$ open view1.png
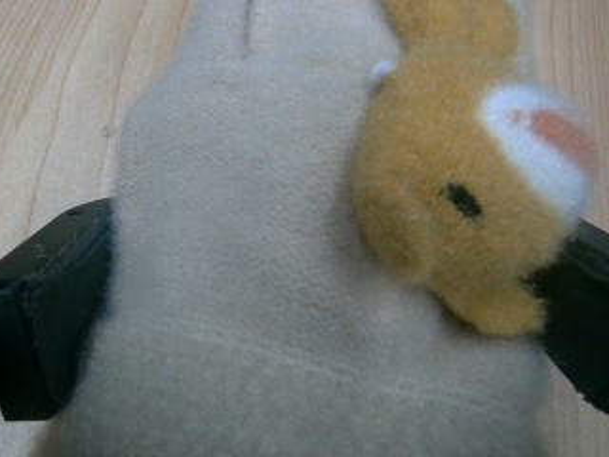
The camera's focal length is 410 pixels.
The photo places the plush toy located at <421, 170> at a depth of 61 mm.
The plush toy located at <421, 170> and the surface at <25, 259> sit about 62 mm from each other.
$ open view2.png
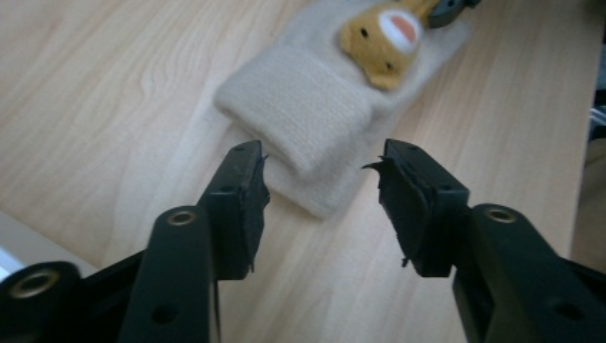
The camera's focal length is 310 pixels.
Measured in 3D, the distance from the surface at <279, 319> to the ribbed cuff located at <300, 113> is 105 mm.
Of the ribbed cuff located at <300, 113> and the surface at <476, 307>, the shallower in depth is the surface at <476, 307>.
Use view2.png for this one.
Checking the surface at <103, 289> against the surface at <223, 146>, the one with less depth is the surface at <103, 289>.
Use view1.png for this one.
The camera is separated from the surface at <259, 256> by 64 mm.
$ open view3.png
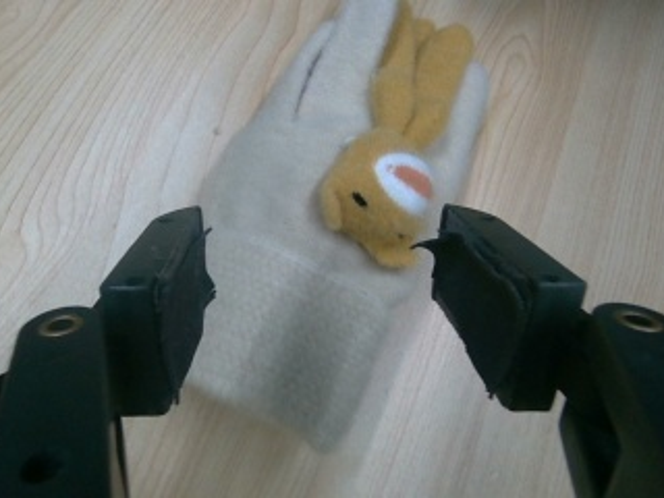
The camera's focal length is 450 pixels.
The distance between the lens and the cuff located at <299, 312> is 151 mm.
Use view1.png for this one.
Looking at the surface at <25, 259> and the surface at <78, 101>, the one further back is the surface at <78, 101>.
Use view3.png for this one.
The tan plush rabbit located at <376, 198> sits 147 mm from the camera.
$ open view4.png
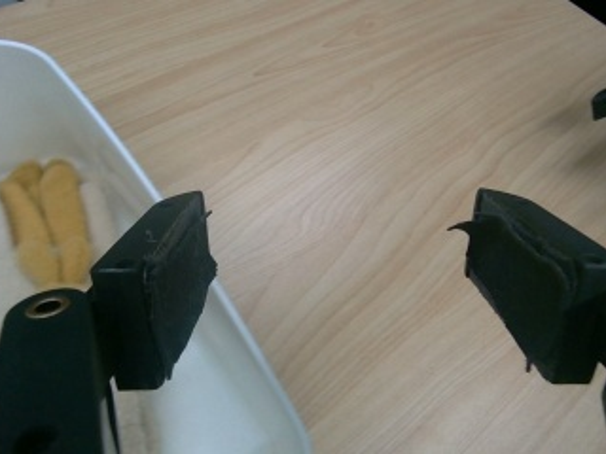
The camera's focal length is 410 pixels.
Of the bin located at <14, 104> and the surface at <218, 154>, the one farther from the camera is the surface at <218, 154>.
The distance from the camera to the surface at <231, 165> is 307 mm.
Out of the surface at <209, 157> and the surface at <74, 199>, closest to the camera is the surface at <74, 199>.
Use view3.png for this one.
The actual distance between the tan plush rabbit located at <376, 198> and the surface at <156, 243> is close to 79 mm.
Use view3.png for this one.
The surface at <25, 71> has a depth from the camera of 199 mm.
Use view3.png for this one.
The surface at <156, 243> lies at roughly 87 mm from the camera.
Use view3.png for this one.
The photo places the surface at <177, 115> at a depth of 204 mm.
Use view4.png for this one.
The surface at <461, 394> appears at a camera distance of 243 mm.
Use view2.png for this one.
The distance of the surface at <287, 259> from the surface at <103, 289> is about 109 mm.
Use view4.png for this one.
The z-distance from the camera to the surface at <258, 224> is 286 mm.
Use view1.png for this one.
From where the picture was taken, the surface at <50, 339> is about 61 mm away.
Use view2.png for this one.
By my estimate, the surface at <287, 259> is 166 mm from the camera.
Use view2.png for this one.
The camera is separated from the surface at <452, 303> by 170 mm.
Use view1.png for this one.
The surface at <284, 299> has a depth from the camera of 61 mm.
